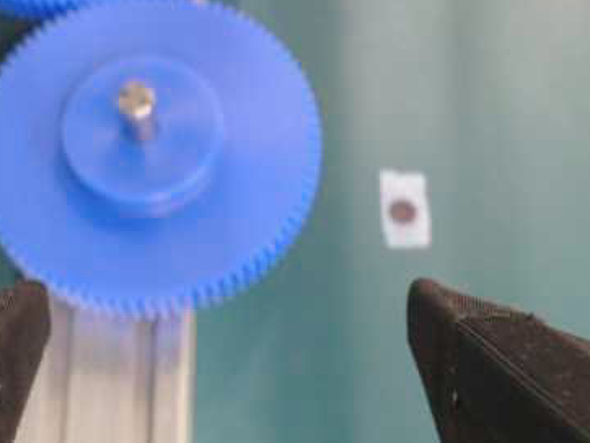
the point at (256,375) range from camera:
15.2 inches
depth to the point at (256,96):
14.5 inches
the point at (491,310) camera distance:
5.8 inches
closest between the point at (577,350) and the point at (39,316):
The point at (577,350)
distance between the point at (256,96) and the point at (491,310):
9.2 inches
sensor-to-point at (581,132) distance:
17.1 inches
